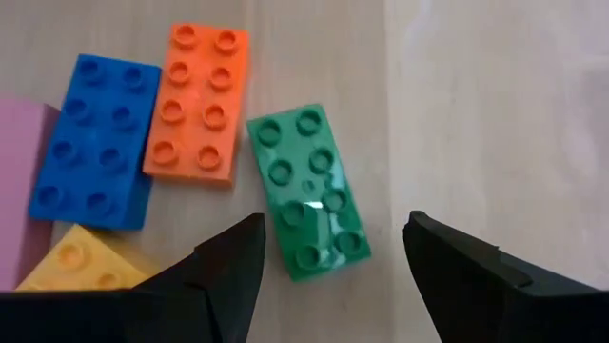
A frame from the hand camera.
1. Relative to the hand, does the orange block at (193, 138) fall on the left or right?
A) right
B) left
B
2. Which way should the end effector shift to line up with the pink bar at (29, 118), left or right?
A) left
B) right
A
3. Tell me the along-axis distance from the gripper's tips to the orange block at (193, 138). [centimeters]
1.8 cm
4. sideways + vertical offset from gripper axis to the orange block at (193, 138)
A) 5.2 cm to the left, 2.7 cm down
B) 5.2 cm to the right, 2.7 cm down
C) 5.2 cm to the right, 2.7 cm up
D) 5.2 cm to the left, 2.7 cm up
D
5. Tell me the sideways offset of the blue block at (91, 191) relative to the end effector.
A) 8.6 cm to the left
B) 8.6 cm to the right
A
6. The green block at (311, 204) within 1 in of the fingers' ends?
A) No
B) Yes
B
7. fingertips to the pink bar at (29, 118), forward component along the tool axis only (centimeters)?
2.0 cm
